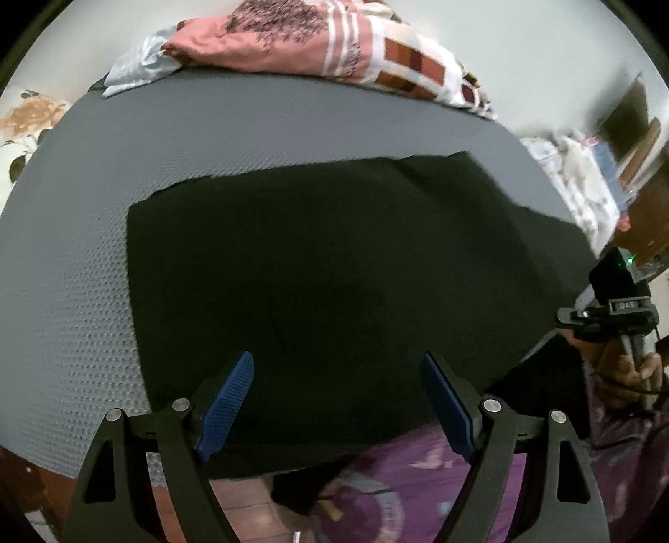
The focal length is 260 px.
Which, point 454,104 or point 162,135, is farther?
point 454,104

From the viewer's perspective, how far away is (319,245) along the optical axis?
6.01 inches

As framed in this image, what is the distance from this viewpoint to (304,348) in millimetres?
128

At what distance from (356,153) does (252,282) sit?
0.685 feet

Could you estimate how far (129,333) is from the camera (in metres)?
0.130

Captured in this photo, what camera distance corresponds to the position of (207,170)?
20.4 cm

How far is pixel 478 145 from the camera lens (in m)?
0.411

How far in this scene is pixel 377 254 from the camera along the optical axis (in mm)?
161

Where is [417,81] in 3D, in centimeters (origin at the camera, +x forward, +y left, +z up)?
(37.2, -16.4, 38.7)

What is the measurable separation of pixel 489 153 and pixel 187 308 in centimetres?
56.4

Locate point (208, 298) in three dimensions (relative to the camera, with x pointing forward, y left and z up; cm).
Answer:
(12.5, 6.6, -1.0)

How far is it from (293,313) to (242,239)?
0.171 ft

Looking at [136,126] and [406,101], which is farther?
[406,101]

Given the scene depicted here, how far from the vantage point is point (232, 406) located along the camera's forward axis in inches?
3.16

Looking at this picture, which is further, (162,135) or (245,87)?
(245,87)

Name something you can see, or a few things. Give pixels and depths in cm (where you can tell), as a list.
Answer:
- grey textured mattress (75, 259)
- black pants (335, 259): 15.2 cm
- white wall (544, 50)

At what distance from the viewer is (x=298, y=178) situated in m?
0.168

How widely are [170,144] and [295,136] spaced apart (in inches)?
5.60
